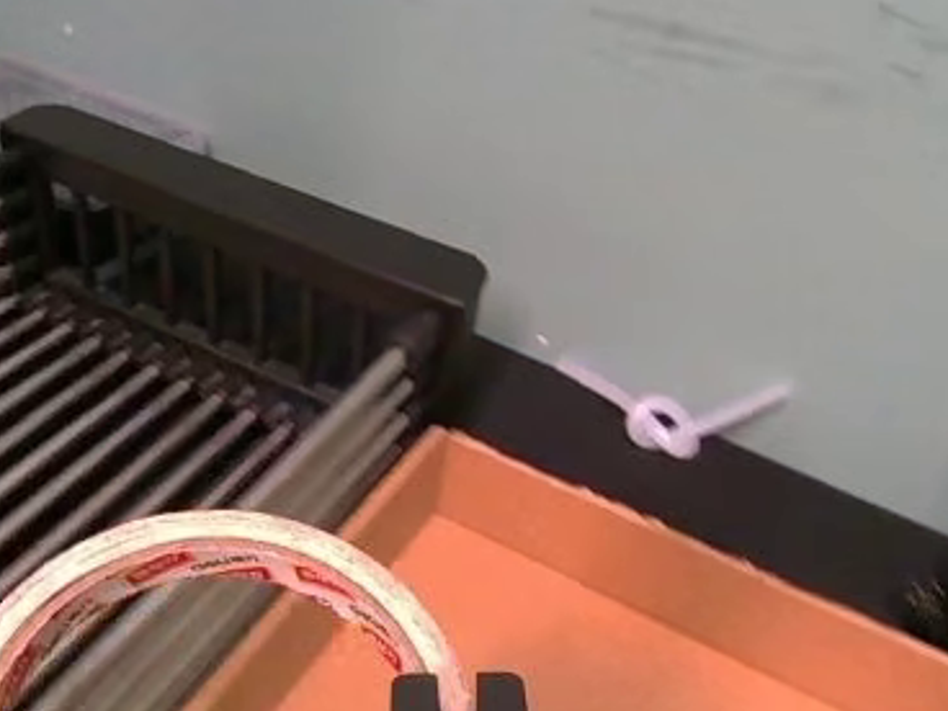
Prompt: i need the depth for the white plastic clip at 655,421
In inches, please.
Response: 16.8 inches

